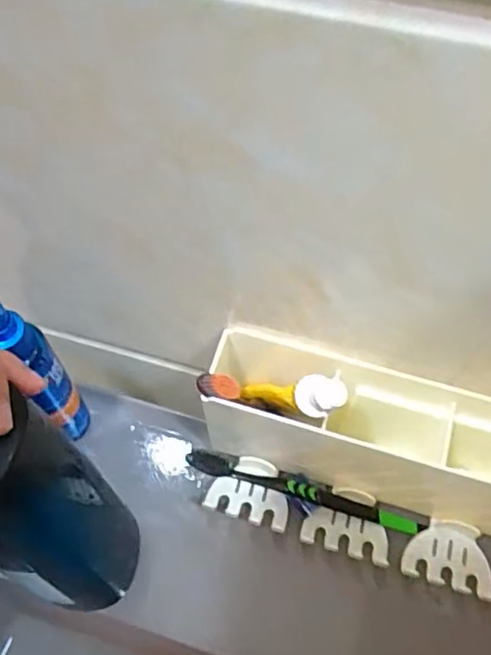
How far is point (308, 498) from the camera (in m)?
0.409
